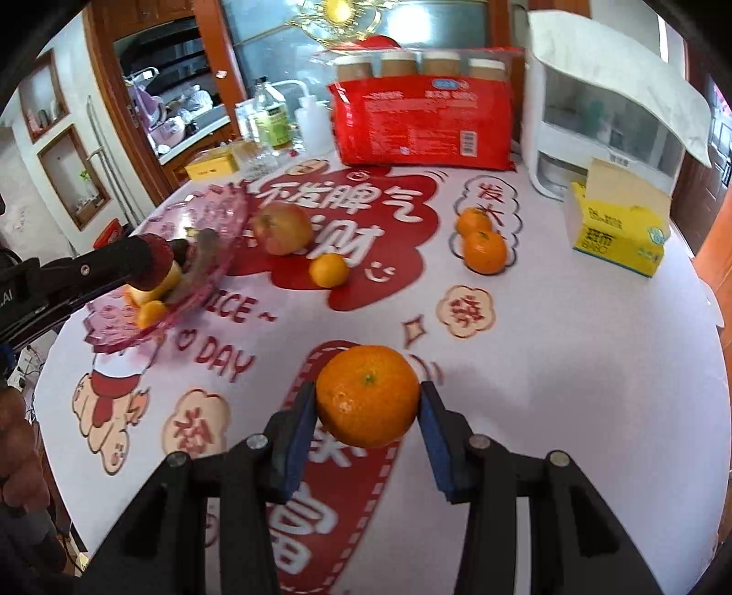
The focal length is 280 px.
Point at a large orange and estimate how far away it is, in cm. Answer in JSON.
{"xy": [367, 389], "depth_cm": 10.3}
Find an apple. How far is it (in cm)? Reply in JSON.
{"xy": [280, 226], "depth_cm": 27.0}
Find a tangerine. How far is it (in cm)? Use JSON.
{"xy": [474, 219], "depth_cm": 26.1}
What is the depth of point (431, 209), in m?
0.327
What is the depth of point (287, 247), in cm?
28.7
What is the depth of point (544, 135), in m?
0.249
